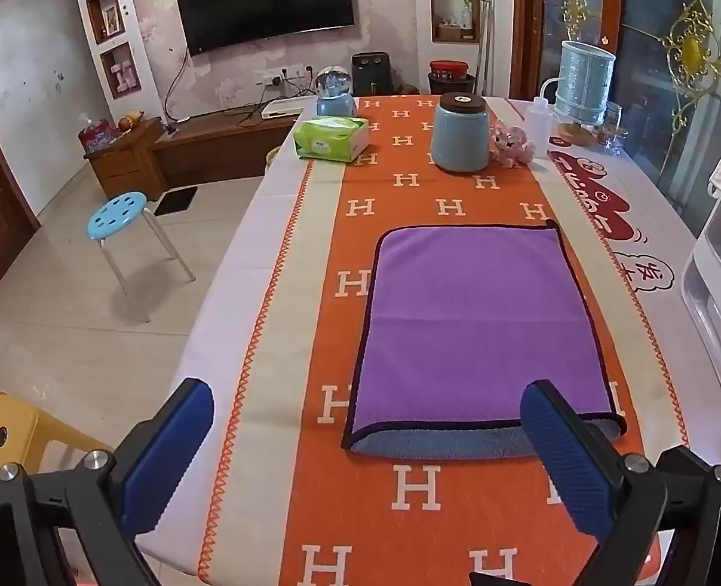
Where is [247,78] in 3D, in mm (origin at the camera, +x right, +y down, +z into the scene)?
(-761, -1420, 2061)

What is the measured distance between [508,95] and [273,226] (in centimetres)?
172.8

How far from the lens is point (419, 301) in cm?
45.7

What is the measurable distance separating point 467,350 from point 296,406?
200 mm

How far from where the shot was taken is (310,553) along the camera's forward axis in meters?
0.272

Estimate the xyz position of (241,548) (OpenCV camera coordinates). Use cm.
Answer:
(-11.3, 24.4, 27.5)

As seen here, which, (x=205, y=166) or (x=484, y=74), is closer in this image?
(x=484, y=74)

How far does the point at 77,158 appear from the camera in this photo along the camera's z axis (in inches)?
103.06

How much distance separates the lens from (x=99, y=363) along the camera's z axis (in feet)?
4.449

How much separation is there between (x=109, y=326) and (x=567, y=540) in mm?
1905

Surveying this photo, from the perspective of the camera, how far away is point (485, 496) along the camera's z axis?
295mm

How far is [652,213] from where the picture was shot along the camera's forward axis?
55.3 cm

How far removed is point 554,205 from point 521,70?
1295mm

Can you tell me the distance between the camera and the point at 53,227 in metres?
2.254

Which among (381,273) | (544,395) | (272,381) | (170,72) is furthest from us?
(170,72)

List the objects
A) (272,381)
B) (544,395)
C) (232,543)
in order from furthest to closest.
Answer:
(272,381) → (232,543) → (544,395)

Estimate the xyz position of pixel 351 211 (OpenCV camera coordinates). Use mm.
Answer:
(-15, -136, 607)

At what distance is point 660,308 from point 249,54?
8.124 ft

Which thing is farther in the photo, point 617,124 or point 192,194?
point 192,194

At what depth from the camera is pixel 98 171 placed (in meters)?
2.026

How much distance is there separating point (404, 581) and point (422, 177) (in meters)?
0.631

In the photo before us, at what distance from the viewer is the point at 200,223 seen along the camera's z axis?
1.964 metres

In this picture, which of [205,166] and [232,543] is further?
[205,166]
